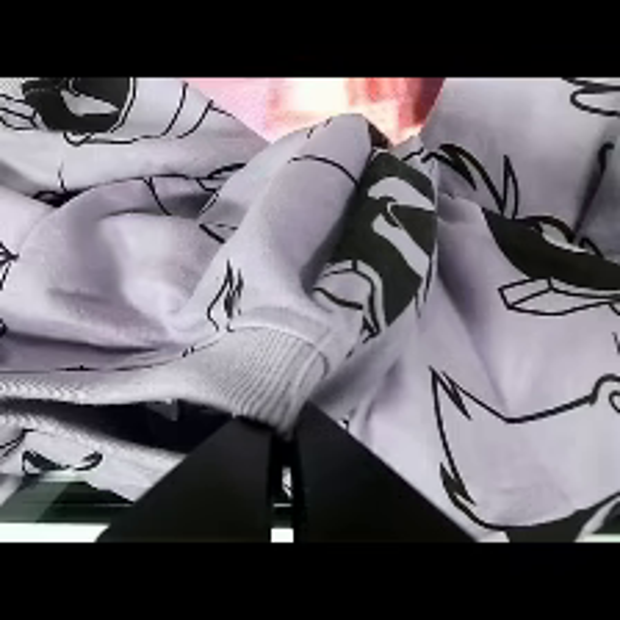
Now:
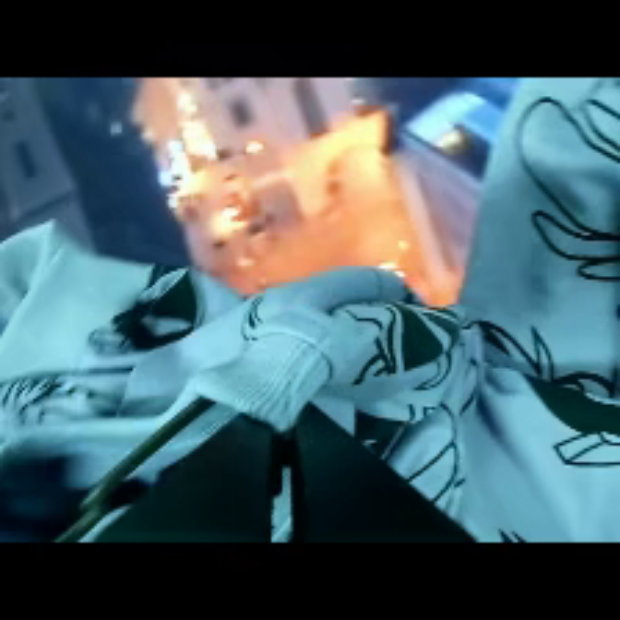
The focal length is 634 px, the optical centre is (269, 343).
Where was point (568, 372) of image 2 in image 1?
[532, 214]
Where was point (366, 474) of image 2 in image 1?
on the gripper
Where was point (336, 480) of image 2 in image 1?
on the gripper
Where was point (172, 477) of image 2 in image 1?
on the gripper
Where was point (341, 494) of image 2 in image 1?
on the gripper
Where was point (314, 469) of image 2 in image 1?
on the gripper
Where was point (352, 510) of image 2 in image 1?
on the gripper
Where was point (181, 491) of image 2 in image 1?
on the gripper
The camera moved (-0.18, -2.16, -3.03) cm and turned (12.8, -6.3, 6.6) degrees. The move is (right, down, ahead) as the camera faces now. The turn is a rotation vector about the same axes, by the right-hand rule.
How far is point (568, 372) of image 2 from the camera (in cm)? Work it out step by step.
In image 1: (532, 214)
Lens distortion: small
Without the rotation = (532, 214) rotated by (-12.8, 6.3, -6.6) degrees = (601, 320)
Parallax in y = 320 − 372 = -52 px
Pixels from centre = 320 − 343 = -23 px
Depth = (focal length × move down − pixels from centre × move ahead) / parallax = (634 × (-2.16) − (-23) × (-3.03)) / (-52) = (-1369.44 − 69.69) / (-52) = -1439.13 / (-52) = 27.7 cm
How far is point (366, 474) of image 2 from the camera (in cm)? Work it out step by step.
In image 1: it moves with the camera, so can't triangulate
Estimated depth ≈ 11.5 cm
